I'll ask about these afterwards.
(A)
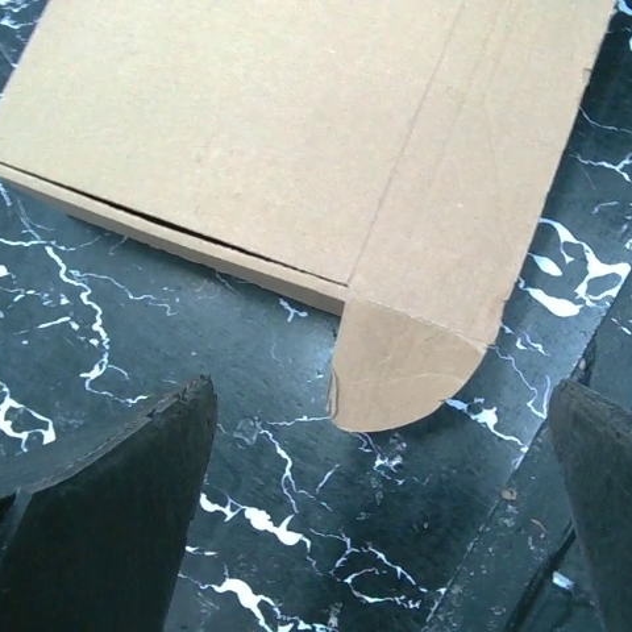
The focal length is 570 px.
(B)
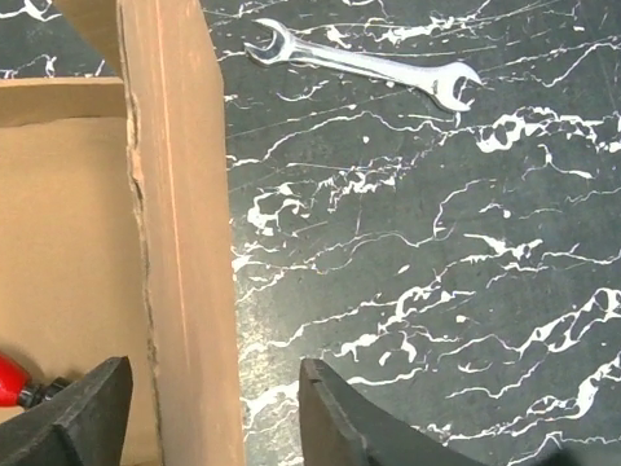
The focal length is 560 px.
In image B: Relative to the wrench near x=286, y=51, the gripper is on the left.
